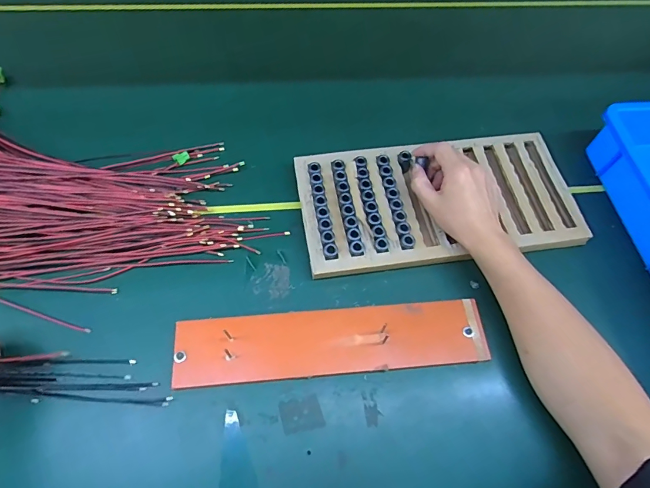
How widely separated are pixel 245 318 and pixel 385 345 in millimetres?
158

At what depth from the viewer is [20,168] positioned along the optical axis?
50.6 cm

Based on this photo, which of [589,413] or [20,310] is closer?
[589,413]

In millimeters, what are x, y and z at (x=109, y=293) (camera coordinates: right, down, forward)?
(-249, 57, 462)

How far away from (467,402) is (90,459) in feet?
1.261

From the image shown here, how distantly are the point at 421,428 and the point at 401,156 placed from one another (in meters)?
0.332

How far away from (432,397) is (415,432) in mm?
40

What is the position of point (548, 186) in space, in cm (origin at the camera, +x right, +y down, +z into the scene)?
(29.8, -7.7, 53.5)

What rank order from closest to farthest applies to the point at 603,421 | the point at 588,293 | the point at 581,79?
1. the point at 603,421
2. the point at 588,293
3. the point at 581,79

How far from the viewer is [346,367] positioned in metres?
0.436

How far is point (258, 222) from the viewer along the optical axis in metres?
0.516

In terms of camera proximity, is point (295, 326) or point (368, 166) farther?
point (368, 166)

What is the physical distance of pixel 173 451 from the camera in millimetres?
396

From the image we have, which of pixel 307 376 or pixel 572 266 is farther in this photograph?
pixel 572 266

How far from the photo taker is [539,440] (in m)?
0.407

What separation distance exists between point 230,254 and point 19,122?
375 millimetres

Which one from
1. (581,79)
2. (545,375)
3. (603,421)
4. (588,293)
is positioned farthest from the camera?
(581,79)

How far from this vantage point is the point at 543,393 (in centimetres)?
41.7

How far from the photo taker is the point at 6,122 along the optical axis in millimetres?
563

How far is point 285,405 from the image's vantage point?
0.421 m

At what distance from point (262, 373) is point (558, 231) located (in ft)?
1.311

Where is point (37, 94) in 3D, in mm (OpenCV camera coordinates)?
(-425, -221, 593)

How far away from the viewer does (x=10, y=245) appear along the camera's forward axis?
1.539 feet
